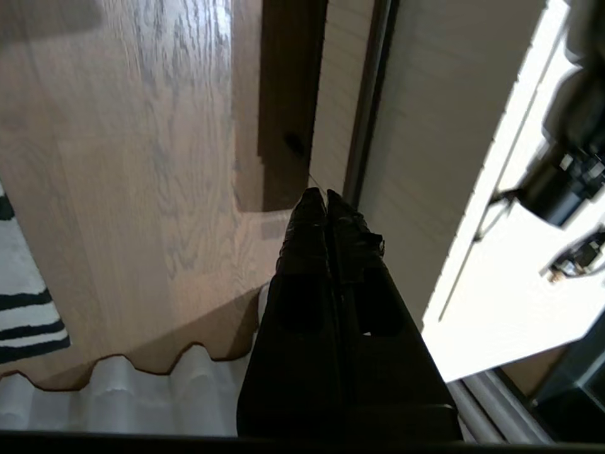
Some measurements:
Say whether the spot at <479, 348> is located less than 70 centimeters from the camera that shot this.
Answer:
Yep.
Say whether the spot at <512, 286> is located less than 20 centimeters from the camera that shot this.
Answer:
Nope.
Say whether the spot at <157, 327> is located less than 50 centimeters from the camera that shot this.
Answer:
Nope.
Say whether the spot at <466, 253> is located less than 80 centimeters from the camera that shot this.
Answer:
Yep.
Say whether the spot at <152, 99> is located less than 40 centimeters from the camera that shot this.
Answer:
Nope.
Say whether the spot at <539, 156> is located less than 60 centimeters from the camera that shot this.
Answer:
Yep.
